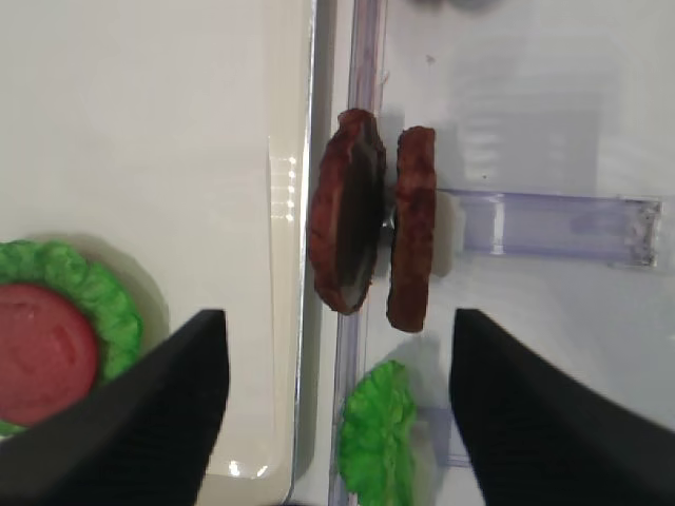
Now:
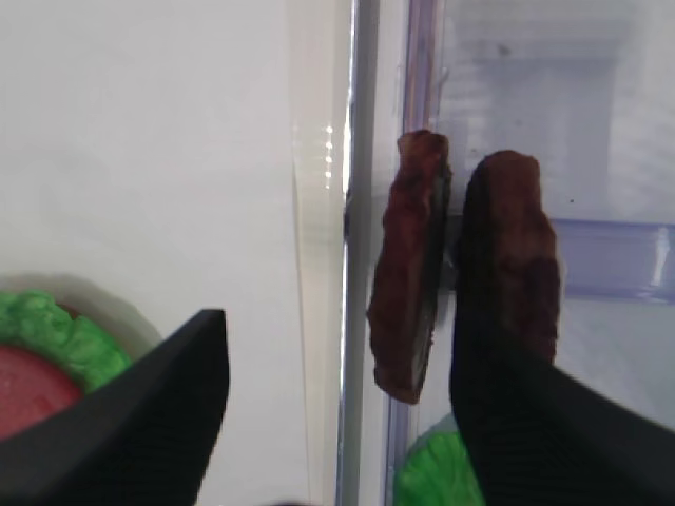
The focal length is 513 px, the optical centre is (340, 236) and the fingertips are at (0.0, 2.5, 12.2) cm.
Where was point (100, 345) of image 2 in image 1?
[108, 285]
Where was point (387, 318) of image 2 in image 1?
[318, 231]
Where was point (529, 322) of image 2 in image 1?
[413, 231]
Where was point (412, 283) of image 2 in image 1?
[335, 204]
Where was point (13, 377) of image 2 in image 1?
[36, 311]
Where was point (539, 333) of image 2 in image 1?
[419, 240]
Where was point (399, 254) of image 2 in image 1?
[327, 185]
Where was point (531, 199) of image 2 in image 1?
[424, 153]
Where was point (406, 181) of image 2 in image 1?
[337, 139]
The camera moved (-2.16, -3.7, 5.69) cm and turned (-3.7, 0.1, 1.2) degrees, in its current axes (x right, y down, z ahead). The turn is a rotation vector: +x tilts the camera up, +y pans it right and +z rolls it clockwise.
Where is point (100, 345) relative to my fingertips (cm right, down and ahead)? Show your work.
Same point in image 1: (108, 285)
Lens distortion: small
With the camera's turn undone = (108, 285) rotated by (3.7, -0.1, -1.2) degrees = (109, 257)
Shift in y = 257 − 345 = -88 px
Pixels from centre = 257 − 236 = 21 px
Depth = (focal length × move down − pixels from centre × move ahead) ÷ shift = (513 × (-3.7) − 21 × 5.69) ÷ (-88) = (-1898.1 − 119.49) ÷ (-88) = -2017.59 ÷ (-88) = 22.9 cm
Right of the camera ≈ -10.6 cm
Down from the camera ≈ 4.8 cm
From the fingertips = (right, down, depth) − fingertips = (-10.6, 4.8, 22.9) − (0.0, 2.5, 12.2) = (-10.6, 2.3, 10.7) cm
Between the fingers? no
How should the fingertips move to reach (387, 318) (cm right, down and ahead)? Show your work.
Same point in image 1: (318, 231)
Lens distortion: small
With the camera's turn undone = (318, 231) rotated by (3.7, -0.1, -1.2) degrees = (317, 198)
Shift in y = 198 − 318 = -120 px
Pixels from centre = 198 − 236 = -38 px
Depth = (focal length × move down − pixels from centre × move ahead) ÷ shift = (513 × (-3.7) − (-38) × 5.69) ÷ (-120) = (-1898.1 − (-216.22)) ÷ (-120) = -1681.88 ÷ (-120) = 14.0 cm
Right of the camera = (x − centre x) × depth ÷ focal length = (387 − 340) × 14.0 ÷ 513 = 1.3 cm
Down from the camera = (y − centre y) × depth ÷ focal length = (318 − 236) × 14.0 ÷ 513 = 2.2 cm
From the fingertips = (right, down, depth) − fingertips = (1.3, 2.2, 14.0) − (0.0, 2.5, 12.2) = (1.3, -0.3, 1.8) cm
Between the fingers? no
